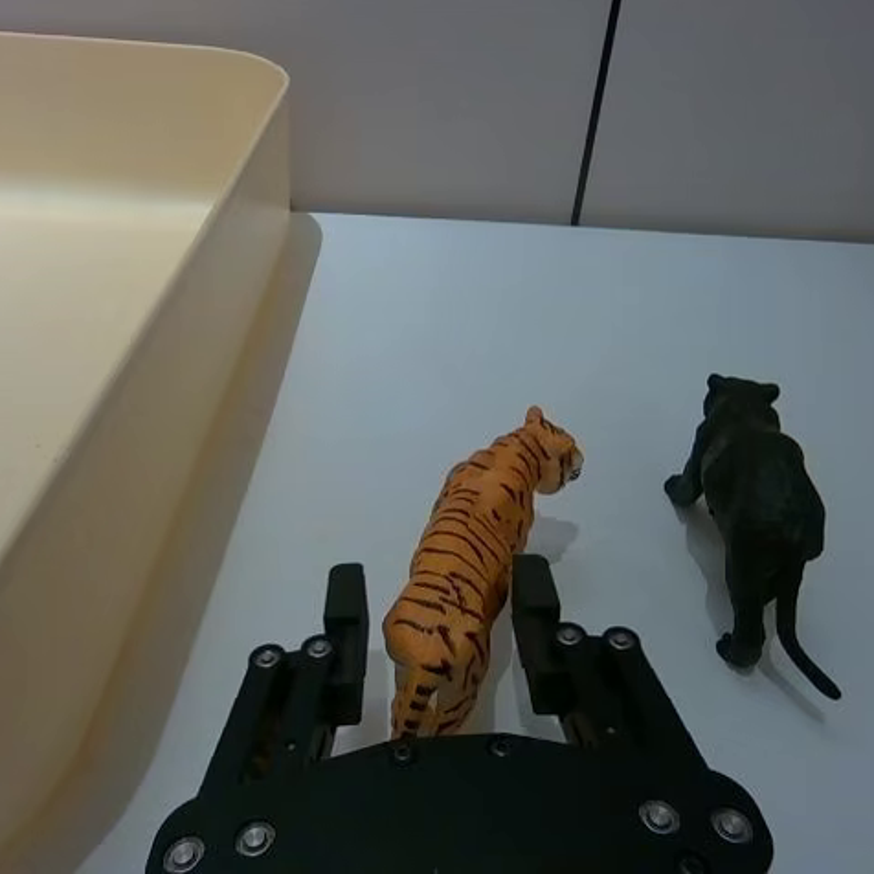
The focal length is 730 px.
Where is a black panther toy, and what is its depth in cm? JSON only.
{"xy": [757, 500], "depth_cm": 18.5}
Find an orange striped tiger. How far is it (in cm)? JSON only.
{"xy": [470, 542], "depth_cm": 16.9}
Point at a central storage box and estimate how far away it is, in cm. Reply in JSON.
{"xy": [114, 324], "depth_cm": 31.8}
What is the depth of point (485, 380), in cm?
30.3
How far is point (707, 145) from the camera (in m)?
0.369
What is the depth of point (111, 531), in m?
0.178
